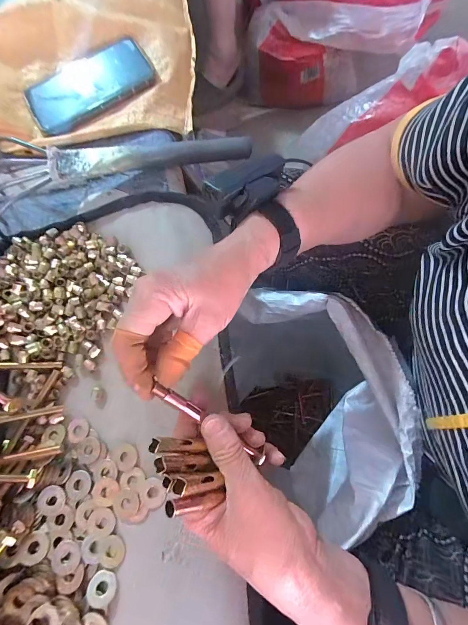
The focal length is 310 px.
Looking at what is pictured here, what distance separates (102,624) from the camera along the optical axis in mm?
230

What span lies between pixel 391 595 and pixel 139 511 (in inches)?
7.41

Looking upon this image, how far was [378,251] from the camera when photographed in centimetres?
34.9

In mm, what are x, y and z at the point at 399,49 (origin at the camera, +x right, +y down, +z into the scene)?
(421, -672, 798)

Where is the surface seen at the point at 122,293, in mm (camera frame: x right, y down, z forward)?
(-114, -19, 318)

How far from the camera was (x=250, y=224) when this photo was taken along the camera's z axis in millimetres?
248

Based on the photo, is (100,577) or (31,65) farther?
(31,65)

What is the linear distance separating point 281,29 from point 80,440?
1014 mm

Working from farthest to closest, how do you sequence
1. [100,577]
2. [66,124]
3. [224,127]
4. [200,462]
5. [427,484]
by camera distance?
1. [224,127]
2. [66,124]
3. [427,484]
4. [100,577]
5. [200,462]

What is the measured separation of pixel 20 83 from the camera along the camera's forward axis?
407mm

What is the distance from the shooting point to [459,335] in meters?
0.240

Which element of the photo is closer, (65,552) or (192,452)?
(192,452)

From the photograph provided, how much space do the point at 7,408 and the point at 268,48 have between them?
97.9 centimetres

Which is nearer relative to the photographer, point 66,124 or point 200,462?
point 200,462

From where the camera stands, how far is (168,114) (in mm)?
391

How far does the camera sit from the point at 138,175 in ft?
1.182

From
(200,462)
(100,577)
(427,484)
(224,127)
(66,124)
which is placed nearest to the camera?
(200,462)

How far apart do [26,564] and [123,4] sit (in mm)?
635

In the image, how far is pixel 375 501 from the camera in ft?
0.940

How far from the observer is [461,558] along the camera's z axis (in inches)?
10.71

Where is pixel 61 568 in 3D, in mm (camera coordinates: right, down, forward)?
(-134, 198, 242)

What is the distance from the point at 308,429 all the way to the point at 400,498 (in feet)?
1.171

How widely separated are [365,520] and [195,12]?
3.507 feet
